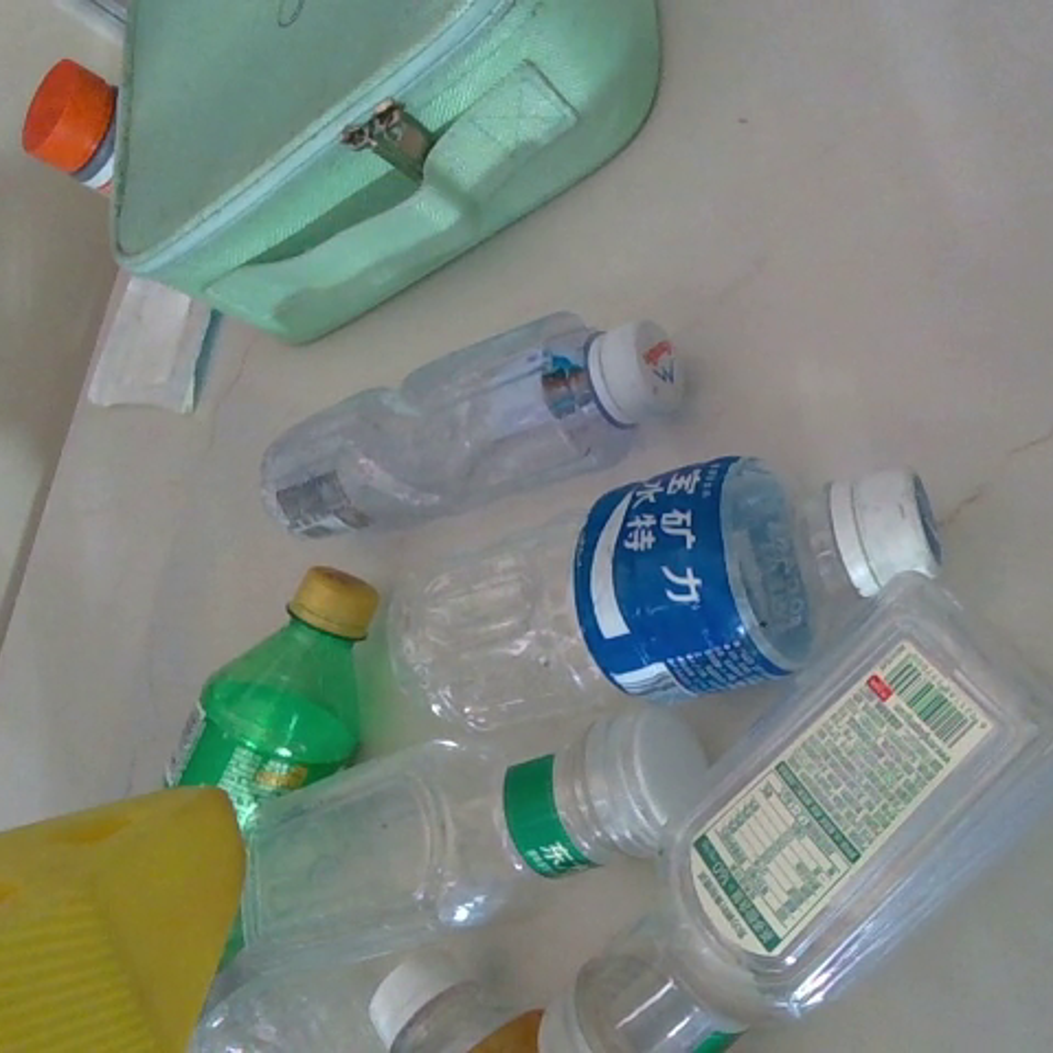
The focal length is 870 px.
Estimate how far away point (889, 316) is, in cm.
27.1
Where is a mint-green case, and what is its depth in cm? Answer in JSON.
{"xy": [246, 207], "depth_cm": 33.7}
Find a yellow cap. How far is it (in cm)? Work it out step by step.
Pixel: (334, 602)
Opposite edges: (298, 586), (371, 617)
Apparent size = sqrt((371 - 298)^2 + (617 - 586)^2) = 79 px
Actual size: about 2.9 cm
Depth = focal length * actual size / apparent size = 870 * 2.9 / 79 = 31.9 cm
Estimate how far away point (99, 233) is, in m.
0.639
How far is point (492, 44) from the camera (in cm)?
29.4
